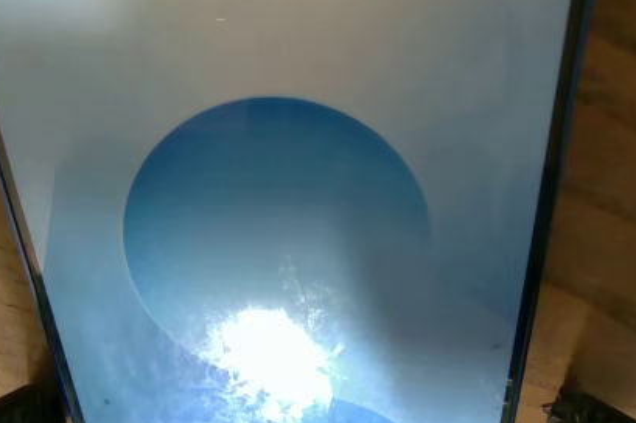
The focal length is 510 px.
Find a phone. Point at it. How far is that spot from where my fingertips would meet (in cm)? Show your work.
Where the fingertips would meet: pixel (302, 415), depth ≈ 9.5 cm
Phone: pixel (277, 120), depth ≈ 6.8 cm
Forward = object depth − fingertip depth = 6.8 − 9.5 = -2.7 cm
Right of the fingertips ≈ -0.3 cm
Down from the fingertips ≈ -4.9 cm
Total distance = √(forward² + right² + down²) = √((-2.7)² + (-0.3)² + (-4.9)²) = 5.6 cm
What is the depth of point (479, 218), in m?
0.074
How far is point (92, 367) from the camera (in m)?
0.087
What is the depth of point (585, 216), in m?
0.078
